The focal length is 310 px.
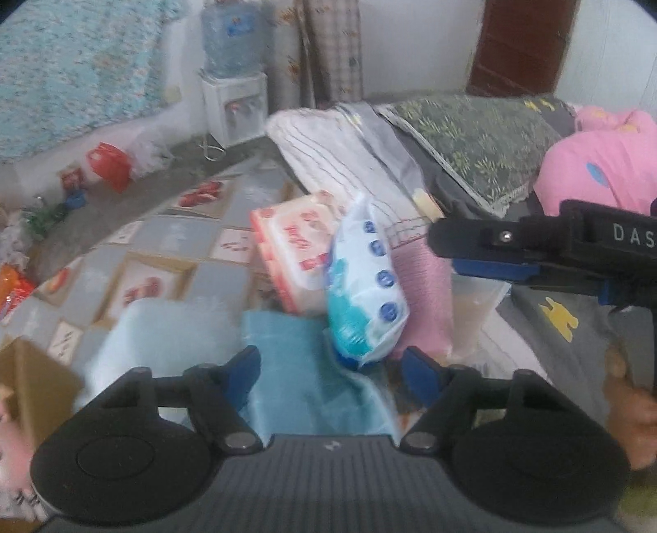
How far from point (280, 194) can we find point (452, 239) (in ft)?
1.14

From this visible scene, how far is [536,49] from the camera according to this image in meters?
1.40

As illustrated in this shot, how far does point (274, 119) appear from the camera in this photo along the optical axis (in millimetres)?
437

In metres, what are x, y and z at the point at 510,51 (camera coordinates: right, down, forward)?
(1.359, -1.732, 1.586)

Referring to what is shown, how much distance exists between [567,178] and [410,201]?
287mm

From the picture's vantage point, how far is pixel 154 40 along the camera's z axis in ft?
3.06

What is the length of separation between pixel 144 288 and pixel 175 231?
103 millimetres

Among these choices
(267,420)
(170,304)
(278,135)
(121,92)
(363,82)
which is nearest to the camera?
(267,420)

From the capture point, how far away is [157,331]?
0.679 feet

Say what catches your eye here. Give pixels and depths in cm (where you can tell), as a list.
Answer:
- pink knitted cloth [423,287]: 23.1 cm
- red bag [109,163]: 112.1 cm
- pale blue bag [164,335]: 20.7 cm
- pink-and-white wipes pack [291,250]: 32.1 cm
- teal towel [296,361]: 23.6 cm
- cardboard box [32,386]

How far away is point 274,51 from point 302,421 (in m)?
1.58

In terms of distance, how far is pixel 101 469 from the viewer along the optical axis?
0.04 meters

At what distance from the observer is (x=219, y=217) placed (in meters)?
0.43

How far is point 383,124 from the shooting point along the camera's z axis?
0.45 m

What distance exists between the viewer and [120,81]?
0.98 metres

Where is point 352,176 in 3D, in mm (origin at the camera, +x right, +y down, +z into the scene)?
(24, -122, 360)

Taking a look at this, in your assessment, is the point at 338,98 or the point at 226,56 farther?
the point at 338,98
